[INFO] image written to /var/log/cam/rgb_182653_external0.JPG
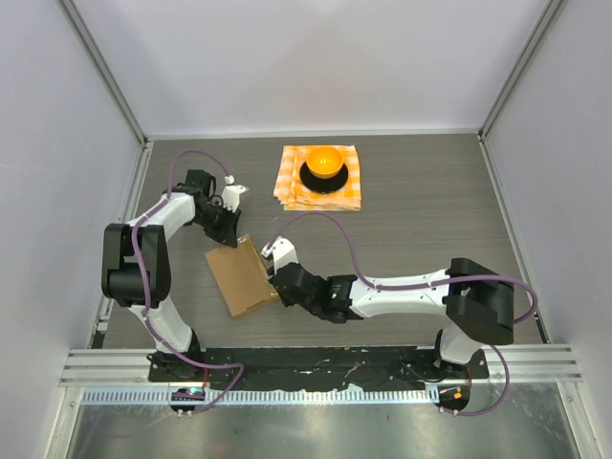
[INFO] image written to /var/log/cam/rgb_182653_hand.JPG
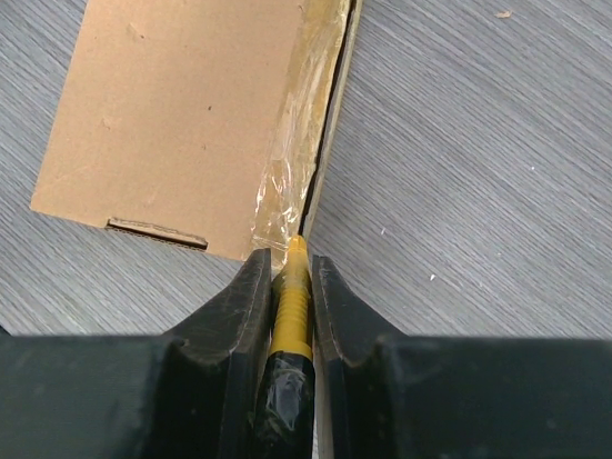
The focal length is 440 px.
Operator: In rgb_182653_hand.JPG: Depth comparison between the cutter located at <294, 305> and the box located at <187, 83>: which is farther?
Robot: the box
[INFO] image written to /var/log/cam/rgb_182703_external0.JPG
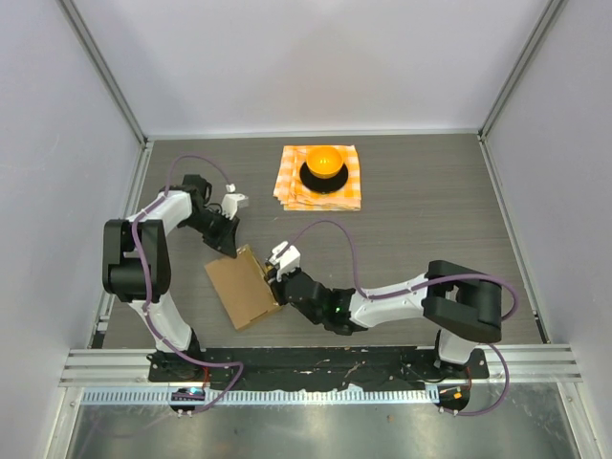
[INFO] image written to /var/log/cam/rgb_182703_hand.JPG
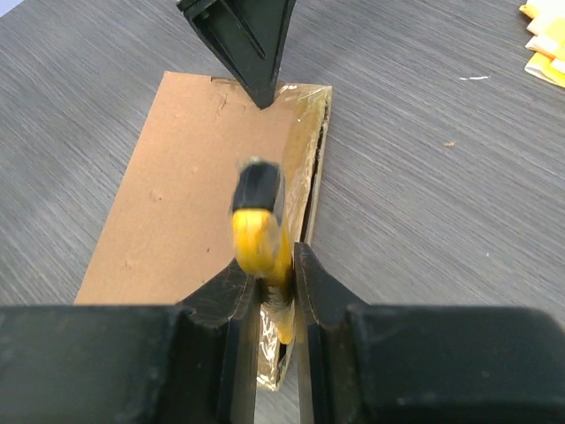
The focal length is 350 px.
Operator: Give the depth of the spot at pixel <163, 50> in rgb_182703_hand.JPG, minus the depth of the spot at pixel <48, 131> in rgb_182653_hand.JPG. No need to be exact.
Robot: 8 cm
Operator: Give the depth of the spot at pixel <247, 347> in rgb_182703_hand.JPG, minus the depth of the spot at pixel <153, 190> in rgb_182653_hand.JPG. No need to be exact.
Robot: -12 cm
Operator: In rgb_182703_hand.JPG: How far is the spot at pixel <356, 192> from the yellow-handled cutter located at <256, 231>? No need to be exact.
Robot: 18 cm
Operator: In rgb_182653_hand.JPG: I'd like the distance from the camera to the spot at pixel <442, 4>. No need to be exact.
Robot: 23 cm
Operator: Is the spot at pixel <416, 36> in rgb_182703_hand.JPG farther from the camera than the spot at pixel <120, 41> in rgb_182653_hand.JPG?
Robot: yes
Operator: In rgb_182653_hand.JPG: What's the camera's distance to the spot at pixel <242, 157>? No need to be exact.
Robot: 20 cm
